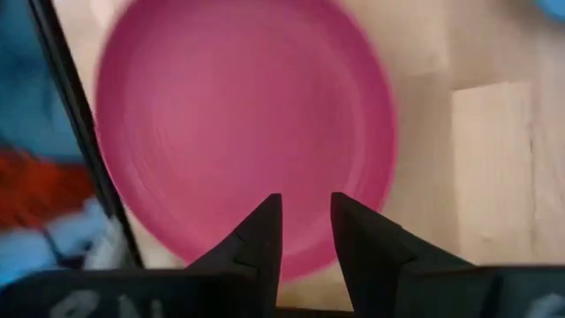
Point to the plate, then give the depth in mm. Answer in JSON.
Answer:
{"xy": [243, 132], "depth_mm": 227}

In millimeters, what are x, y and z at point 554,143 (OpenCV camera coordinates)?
(166, -9, 172)

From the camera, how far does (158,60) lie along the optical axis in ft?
0.760

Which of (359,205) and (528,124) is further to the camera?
(528,124)

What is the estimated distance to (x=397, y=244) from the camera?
68 mm

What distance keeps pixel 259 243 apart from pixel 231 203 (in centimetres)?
18.1

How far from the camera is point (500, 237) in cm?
19.2

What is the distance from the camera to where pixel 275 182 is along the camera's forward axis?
22.7 centimetres

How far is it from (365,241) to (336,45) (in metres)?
0.155

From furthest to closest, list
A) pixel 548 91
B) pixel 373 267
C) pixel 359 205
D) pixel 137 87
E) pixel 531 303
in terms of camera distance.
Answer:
pixel 137 87 > pixel 548 91 > pixel 359 205 > pixel 373 267 > pixel 531 303

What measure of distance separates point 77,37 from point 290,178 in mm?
227

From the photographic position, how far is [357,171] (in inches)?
8.22

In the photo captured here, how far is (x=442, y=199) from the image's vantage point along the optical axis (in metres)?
0.197

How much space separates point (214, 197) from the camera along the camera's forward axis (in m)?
0.247

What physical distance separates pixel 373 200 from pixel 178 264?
0.195 m

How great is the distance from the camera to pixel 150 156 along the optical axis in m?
0.254

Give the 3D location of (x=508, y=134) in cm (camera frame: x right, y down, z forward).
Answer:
(14.3, -1.5, 17.7)

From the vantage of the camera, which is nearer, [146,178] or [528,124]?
[528,124]
